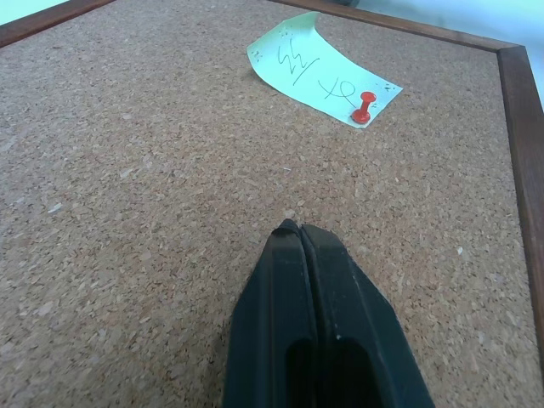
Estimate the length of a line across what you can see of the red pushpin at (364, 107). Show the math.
Real size ≈ 1.4 cm
Endpoints: (358, 122), (372, 92)
Size in the image = √((372 - 358)² + (122 - 92)²) = 33 px
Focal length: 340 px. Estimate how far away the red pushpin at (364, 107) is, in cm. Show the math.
Depth = focal length · real size / size in the image = 340 · 1.4 / 33 = 14.4 cm
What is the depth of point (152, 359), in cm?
8.1
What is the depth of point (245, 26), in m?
0.217
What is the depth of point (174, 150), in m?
0.131
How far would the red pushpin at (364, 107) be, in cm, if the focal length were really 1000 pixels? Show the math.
Depth = focal length · real size / size in the image = 1000 · 1.4 / 33 = 42.4 cm
